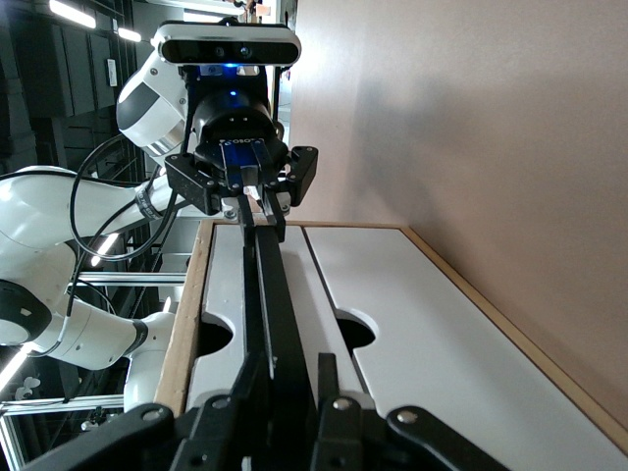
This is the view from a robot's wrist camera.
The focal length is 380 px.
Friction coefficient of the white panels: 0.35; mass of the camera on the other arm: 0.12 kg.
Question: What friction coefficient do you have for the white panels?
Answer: The friction coefficient of the white panels is 0.35.

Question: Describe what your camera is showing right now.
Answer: Beyond your black gripper fingers, another robot arm with a black gripper and a camera reaches over white panels with dark cutouts and wooden edging, beside a plain beige surface.

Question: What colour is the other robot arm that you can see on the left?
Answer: Mostly white

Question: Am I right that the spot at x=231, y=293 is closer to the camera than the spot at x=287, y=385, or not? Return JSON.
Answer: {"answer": false}

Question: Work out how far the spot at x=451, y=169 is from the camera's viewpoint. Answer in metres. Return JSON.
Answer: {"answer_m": 0.311}

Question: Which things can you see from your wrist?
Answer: I can see a robot arm with a gripper and a camera, some cables, white panels with wooden edging, metal framing, bright lights and my own gripper fingers.

